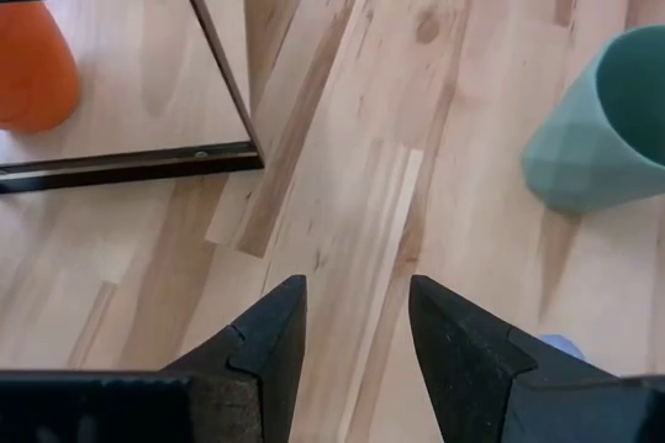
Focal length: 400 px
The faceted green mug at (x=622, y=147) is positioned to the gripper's right.
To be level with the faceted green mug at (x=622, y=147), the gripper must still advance 10.4 cm.
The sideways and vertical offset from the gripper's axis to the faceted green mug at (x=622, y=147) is 13.8 cm right and 2.4 cm up.
